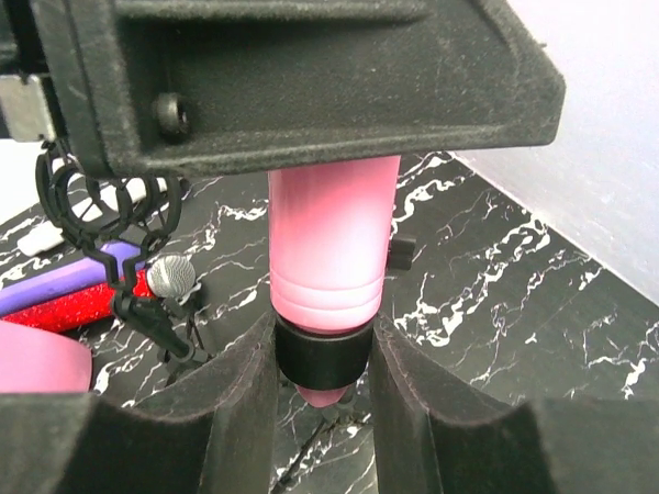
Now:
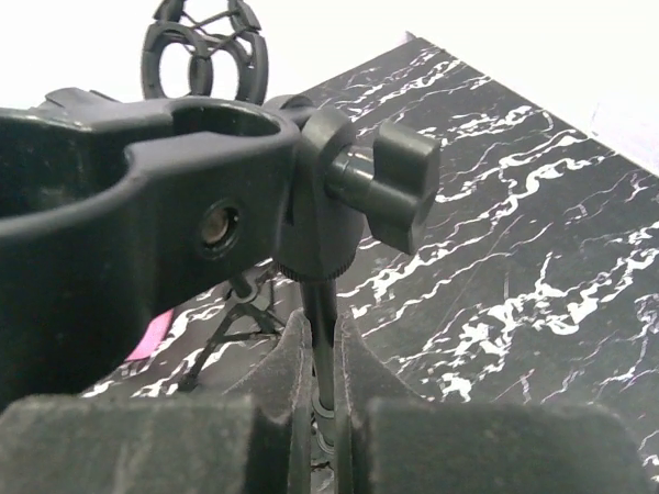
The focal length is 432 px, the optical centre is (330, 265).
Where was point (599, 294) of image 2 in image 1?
[464, 308]
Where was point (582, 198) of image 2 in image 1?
[449, 218]
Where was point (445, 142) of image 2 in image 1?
hidden
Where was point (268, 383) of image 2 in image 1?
on the gripper
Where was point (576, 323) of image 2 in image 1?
[448, 335]
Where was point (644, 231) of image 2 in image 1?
[495, 246]
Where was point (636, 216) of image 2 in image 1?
[490, 233]
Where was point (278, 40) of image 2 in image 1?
hidden
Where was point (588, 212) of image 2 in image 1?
[453, 232]
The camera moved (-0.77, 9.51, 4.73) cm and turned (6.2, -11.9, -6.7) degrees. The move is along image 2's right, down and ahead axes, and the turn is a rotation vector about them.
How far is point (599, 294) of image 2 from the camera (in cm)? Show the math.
In image 1: (464, 308)
Lens distortion: small
Without the rotation = (464, 308) rotated by (-6.2, 11.9, 6.7) degrees = (565, 385)
Shift in y = 385 - 294 = 91 px
Pixels from centre = 385 - 265 = 120 px
Depth = (focal length * move down - pixels from centre * move ahead) / shift = (432 * 9.51 - 120 * 4.73) / 91 = (4108.32 - 567.6) / 91 = 3540.72 / 91 = 38.9 cm
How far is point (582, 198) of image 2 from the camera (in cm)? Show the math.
In image 1: (449, 218)
Lens distortion: small
Without the rotation = (449, 218) rotated by (-6.2, 11.9, 6.7) degrees = (554, 284)
Shift in y = 284 - 198 = 86 px
Pixels from centre = 284 - 265 = 19 px
Depth = (focal length * move down - pixels from centre * move ahead) / shift = (432 * 9.51 - 19 * 4.73) / 86 = (4108.32 - 89.87) / 86 = 4018.45 / 86 = 46.7 cm
